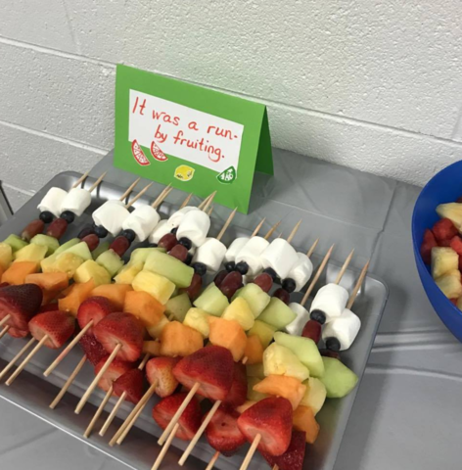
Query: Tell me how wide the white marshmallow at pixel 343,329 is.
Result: 30 millimeters
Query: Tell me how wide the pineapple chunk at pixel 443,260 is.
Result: 25 millimeters
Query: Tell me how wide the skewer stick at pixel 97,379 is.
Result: 3 millimeters
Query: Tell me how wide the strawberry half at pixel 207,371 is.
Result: 39 millimeters
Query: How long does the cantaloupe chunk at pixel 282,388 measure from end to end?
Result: 31 millimeters
